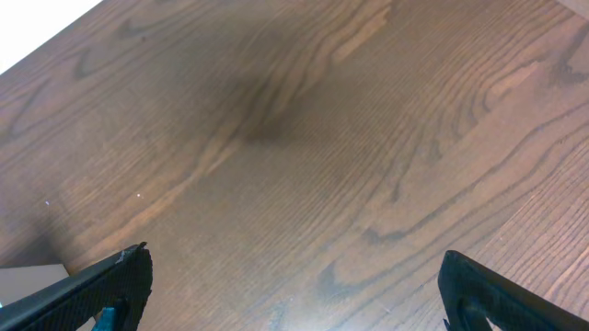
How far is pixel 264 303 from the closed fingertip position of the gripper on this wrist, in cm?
26.9

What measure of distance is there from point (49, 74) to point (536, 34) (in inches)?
27.21

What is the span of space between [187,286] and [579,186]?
1.518ft

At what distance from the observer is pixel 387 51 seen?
403 millimetres

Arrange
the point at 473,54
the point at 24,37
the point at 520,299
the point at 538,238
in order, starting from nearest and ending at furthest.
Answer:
the point at 520,299, the point at 538,238, the point at 473,54, the point at 24,37

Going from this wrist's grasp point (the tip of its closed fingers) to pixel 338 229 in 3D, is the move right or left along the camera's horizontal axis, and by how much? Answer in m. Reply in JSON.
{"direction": "right", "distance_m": 0.054}

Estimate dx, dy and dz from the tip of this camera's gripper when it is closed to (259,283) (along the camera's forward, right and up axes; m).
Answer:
(0.244, -0.036, -0.101)

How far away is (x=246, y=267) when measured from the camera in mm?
345

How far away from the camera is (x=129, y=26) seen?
0.46 meters

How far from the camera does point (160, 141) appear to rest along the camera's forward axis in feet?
1.31

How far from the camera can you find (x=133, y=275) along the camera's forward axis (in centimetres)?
8.6

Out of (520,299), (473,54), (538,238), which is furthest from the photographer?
(473,54)

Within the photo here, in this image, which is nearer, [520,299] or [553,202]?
[520,299]

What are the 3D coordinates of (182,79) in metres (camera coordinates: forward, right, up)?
(0.421, -0.154, 0.120)

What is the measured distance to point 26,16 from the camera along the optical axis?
0.42 meters

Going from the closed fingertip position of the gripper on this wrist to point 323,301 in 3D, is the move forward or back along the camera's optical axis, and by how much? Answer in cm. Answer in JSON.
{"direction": "forward", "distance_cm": 23.3}

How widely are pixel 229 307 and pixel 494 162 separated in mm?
351

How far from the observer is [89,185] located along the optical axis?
0.39 metres

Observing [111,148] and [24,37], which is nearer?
[111,148]

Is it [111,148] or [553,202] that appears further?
[111,148]

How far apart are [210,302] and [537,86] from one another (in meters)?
0.48

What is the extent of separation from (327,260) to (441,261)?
125 mm

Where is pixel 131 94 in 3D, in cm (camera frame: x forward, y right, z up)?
(42.3, -22.8, 10.0)

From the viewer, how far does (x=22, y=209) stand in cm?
39.2

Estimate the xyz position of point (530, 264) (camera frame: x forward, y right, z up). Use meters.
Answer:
(0.319, 0.258, -0.108)

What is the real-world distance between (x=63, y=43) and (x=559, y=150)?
0.70m

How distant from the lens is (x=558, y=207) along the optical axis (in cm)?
33.2
